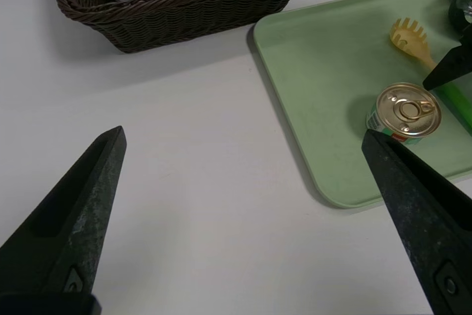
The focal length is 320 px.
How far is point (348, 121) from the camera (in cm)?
36.5
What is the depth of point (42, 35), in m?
0.437
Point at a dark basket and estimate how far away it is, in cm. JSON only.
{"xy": [205, 0], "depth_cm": 33.8}
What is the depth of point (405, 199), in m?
0.096
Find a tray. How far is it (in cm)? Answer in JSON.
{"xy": [333, 60], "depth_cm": 40.3}
